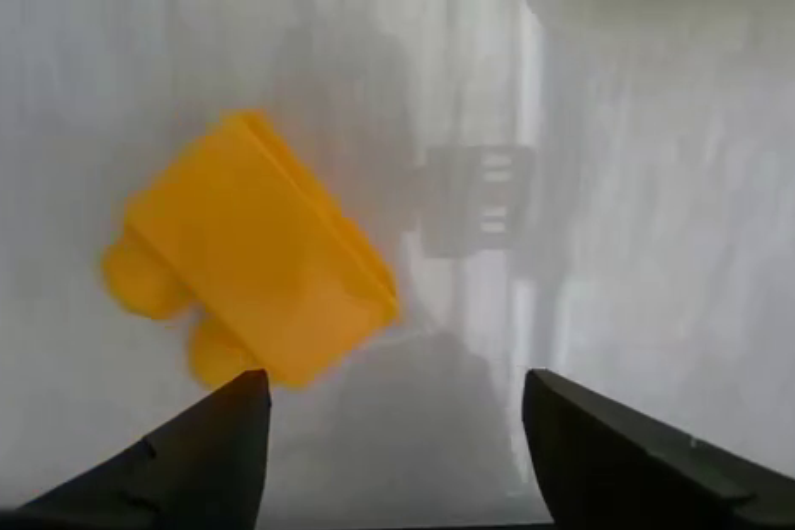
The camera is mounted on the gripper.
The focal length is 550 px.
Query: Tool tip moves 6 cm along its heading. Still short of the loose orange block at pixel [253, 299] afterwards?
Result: no
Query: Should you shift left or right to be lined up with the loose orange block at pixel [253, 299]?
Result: left
